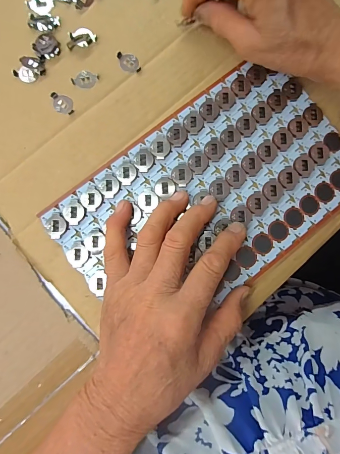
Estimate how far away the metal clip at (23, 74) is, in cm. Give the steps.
Opposite edges: (13, 69), (36, 81)
Real size ≈ 2.2 cm
Size in the image = sqrt((36 - 13)^2 + (81 - 69)^2) = 26 px
Focal length ≈ 300 px
Distance from the camera = focal length * real size / size in the image = 300 * 2.2 / 26 = 25.4 cm
